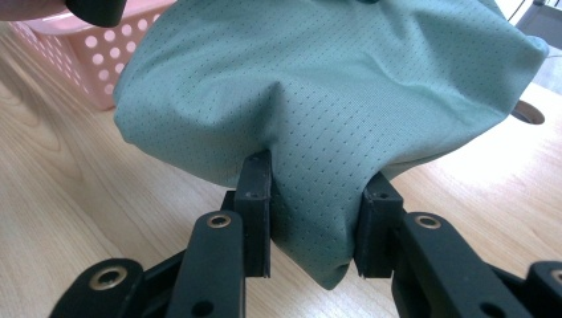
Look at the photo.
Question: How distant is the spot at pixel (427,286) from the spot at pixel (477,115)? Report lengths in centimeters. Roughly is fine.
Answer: 8cm

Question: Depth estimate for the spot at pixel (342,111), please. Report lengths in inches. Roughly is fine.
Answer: 3in

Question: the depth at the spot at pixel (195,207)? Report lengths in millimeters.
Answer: 221mm

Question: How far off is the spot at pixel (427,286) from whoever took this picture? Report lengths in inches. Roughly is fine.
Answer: 2in

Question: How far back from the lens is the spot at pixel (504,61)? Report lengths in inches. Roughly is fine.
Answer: 4in

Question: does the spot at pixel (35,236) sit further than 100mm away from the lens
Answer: Yes

